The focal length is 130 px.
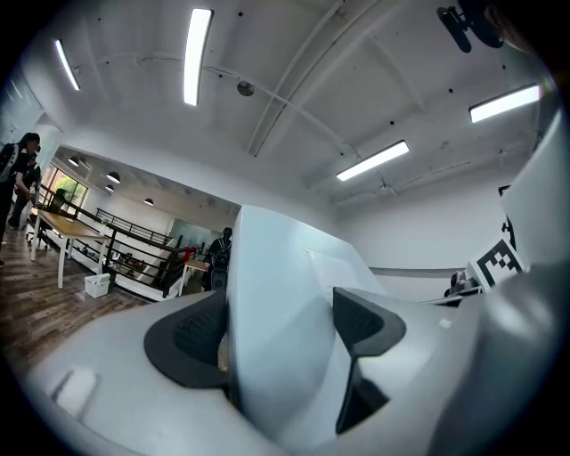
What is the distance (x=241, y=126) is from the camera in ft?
7.93

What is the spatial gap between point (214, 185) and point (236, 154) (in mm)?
948

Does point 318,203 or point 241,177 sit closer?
point 241,177

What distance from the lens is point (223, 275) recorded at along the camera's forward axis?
235.9 centimetres

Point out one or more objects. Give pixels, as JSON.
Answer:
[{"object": "board", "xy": [286, 302]}]

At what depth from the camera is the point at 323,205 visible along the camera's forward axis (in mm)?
3939

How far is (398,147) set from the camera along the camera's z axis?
53.20 inches

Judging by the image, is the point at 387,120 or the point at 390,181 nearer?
the point at 387,120

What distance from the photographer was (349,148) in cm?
182.6

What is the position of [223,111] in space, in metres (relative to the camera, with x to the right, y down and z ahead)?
(-1.172, -2.308, 2.096)

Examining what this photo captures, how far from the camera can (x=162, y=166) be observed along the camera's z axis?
202.0 cm

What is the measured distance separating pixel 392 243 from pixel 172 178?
4858 mm

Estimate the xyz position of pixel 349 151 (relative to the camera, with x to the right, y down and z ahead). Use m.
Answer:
(1.341, -1.479, 2.313)

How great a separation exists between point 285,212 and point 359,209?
7.216 ft

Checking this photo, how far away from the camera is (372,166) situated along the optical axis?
181.6cm

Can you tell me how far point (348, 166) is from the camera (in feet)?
9.17

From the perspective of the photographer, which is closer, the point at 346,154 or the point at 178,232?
the point at 346,154

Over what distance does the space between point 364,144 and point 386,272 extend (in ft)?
9.13
